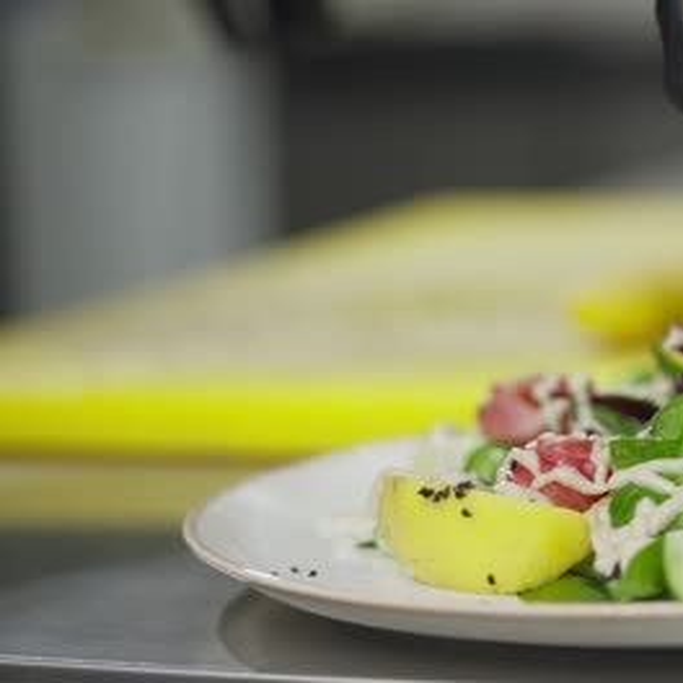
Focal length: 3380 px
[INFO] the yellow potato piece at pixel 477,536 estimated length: 0.053 m.
